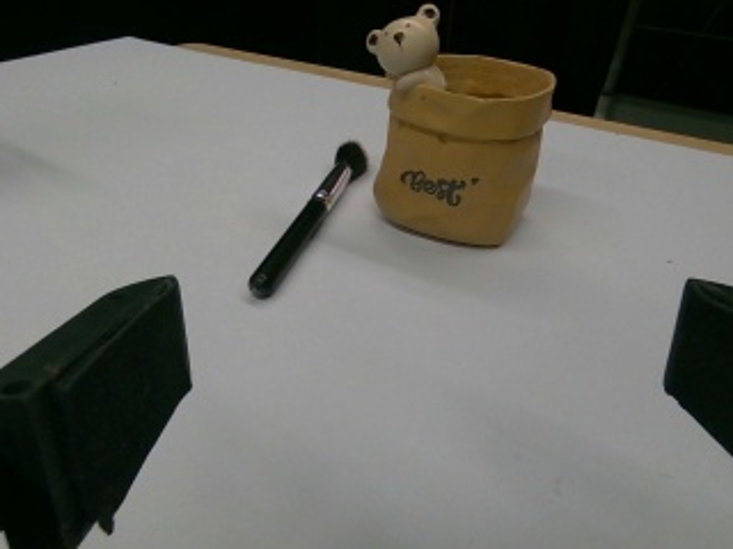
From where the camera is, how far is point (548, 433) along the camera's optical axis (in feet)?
0.541

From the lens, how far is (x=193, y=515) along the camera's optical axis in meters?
0.144

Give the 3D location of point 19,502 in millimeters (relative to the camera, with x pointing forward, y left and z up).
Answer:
(57, 39, -26)

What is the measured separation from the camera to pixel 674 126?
1.495 meters

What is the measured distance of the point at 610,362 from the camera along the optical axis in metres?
0.190

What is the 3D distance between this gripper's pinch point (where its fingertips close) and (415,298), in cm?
11.1

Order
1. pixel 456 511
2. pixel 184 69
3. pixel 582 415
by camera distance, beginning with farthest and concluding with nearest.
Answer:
pixel 184 69 > pixel 582 415 > pixel 456 511

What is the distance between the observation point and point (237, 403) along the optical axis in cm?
17.7

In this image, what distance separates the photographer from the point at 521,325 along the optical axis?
208 millimetres

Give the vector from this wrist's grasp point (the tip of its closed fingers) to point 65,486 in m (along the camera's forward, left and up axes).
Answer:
(-0.053, 0.047, -0.018)

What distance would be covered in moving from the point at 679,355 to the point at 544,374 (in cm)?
10.1

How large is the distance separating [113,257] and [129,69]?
0.362 m

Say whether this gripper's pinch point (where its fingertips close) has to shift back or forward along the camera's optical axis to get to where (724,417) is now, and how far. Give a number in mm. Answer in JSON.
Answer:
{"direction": "back", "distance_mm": 32}

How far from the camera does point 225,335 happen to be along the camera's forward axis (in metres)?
0.205

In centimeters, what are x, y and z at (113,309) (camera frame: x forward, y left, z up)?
(7.3, 3.7, -0.5)

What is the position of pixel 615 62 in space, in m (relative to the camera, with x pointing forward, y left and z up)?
(1.462, -0.747, 0.636)

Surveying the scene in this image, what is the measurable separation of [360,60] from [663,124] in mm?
964

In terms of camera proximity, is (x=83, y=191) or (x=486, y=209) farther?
(x=83, y=191)

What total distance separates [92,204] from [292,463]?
8.59 inches

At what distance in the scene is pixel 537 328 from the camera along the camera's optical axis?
20.6 cm

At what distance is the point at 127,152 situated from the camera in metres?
0.356

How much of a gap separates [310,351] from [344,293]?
38 millimetres

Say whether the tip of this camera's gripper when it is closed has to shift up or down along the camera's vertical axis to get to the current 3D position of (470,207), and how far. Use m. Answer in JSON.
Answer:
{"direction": "up", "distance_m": 0.039}

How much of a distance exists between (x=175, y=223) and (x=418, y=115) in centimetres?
14.6

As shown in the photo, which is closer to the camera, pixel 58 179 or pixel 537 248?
pixel 537 248

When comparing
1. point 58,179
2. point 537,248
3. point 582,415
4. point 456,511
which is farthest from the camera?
point 58,179
